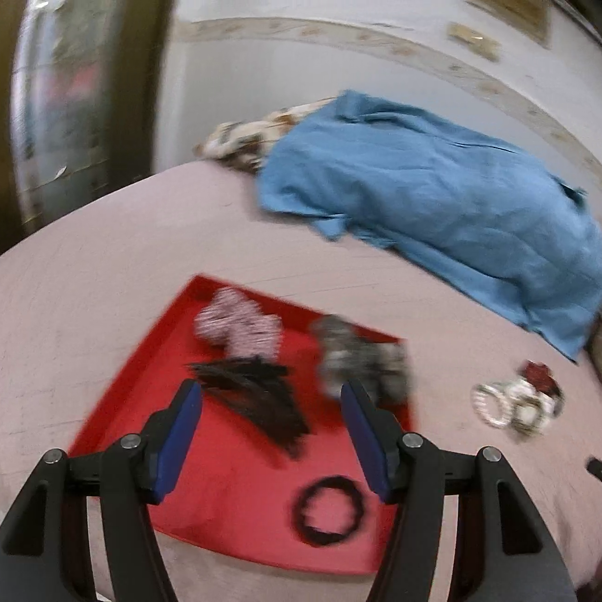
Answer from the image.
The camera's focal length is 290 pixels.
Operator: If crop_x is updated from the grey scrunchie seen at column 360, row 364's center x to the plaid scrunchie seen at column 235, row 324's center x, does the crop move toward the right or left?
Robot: left
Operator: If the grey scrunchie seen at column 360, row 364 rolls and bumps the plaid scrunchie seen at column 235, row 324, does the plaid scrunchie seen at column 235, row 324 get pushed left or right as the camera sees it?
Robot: left
